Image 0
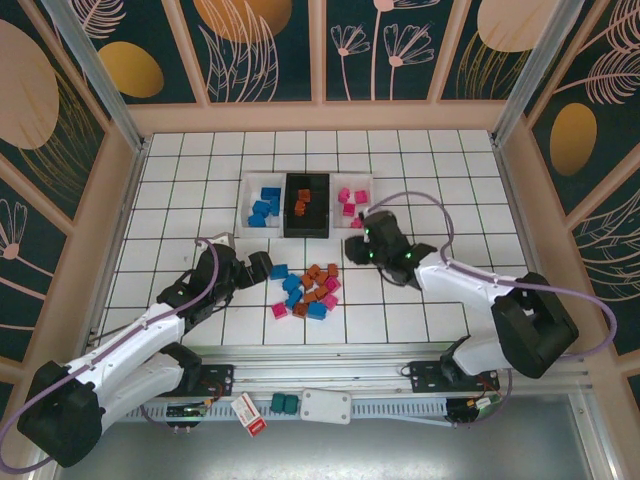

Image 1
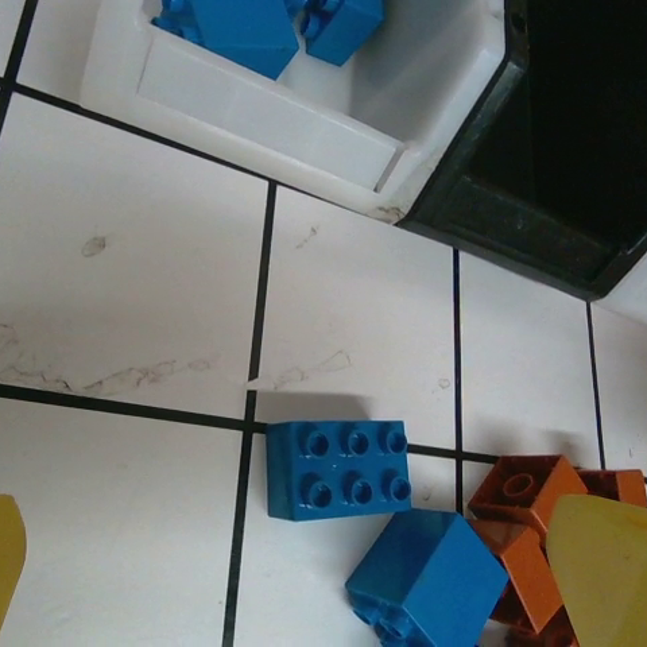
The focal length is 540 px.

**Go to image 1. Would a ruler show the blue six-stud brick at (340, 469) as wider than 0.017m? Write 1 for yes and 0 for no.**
1

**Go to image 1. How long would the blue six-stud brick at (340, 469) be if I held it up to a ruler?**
I'd put the blue six-stud brick at (340, 469) at 0.050m.

